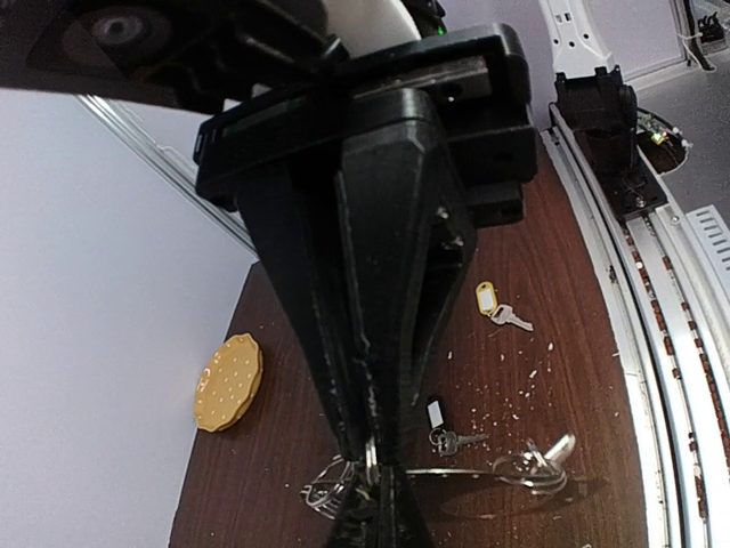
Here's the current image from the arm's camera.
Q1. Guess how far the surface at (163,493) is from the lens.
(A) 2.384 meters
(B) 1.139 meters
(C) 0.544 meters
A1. (C) 0.544 meters

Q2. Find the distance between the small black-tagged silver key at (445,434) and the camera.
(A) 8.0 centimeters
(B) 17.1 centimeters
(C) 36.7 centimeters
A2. (C) 36.7 centimeters

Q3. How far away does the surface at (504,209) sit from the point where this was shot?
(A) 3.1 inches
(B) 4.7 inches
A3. (B) 4.7 inches

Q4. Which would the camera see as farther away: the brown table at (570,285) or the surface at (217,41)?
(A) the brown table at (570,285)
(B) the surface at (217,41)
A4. (A) the brown table at (570,285)

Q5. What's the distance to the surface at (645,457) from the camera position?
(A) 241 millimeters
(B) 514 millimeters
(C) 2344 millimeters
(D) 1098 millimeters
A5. (A) 241 millimeters

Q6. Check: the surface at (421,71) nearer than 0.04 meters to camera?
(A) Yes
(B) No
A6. (B) No

